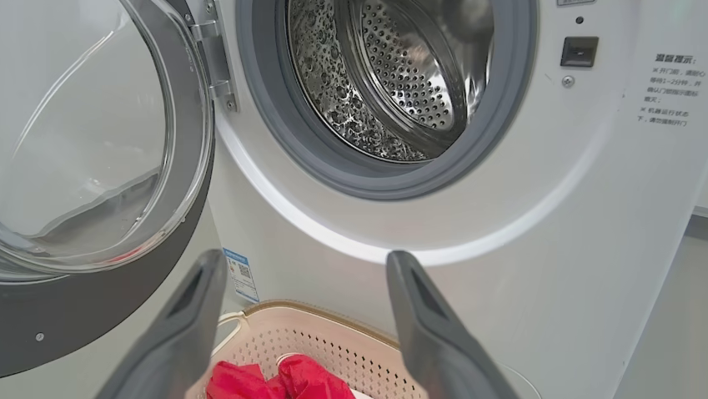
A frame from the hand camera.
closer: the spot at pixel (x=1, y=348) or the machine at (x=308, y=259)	spot at pixel (x=1, y=348)
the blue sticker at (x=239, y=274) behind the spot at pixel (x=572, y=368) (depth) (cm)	27.4
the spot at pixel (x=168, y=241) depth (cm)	43.0
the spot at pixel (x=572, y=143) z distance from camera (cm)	35.7
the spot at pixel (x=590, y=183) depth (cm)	34.6
